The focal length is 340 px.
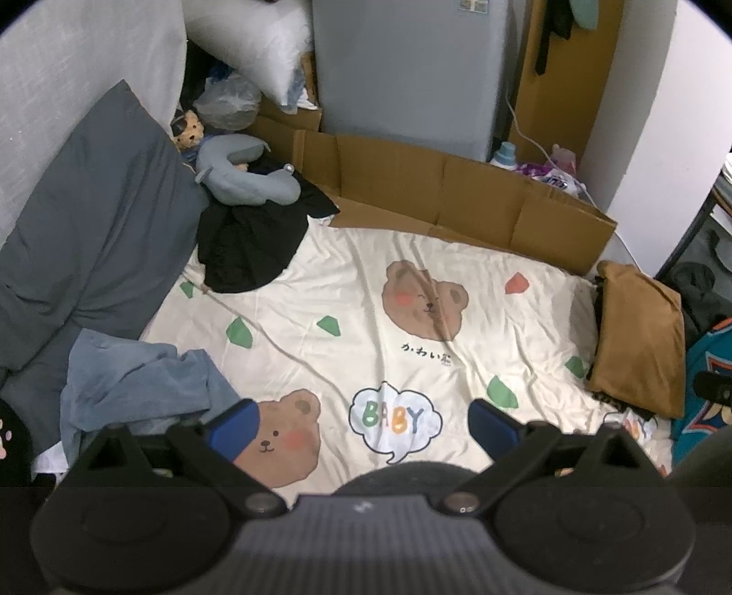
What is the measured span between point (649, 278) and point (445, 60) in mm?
696

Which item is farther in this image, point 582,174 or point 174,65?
point 582,174

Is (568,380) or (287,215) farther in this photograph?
(287,215)

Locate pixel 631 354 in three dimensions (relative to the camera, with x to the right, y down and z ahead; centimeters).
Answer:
(54.7, 6.6, 53.1)

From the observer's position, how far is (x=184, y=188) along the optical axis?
68.3 centimetres

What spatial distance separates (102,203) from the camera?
50.4 centimetres

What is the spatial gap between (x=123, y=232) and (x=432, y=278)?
0.71 metres

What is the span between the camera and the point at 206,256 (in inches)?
29.30

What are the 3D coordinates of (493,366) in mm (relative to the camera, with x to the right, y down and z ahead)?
(260, 89, 641)

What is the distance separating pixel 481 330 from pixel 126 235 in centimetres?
79.6

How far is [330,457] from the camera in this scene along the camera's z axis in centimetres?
55.6

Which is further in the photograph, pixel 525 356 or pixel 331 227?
pixel 331 227

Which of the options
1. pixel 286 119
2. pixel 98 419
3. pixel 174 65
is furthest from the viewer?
pixel 286 119

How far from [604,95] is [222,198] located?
42.49 inches

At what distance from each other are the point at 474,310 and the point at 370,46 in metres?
0.67

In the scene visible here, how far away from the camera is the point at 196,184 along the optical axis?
2.326 feet

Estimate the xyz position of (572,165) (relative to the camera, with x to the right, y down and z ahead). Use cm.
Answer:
(54.1, -40.6, 68.7)

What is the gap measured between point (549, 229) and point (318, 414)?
2.214ft

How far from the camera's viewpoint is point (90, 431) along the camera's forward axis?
42.8 cm

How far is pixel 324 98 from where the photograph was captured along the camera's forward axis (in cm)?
75.7

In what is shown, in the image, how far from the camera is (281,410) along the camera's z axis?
61.4 centimetres

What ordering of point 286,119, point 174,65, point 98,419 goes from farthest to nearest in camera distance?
point 286,119, point 174,65, point 98,419

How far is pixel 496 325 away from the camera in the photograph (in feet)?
2.28
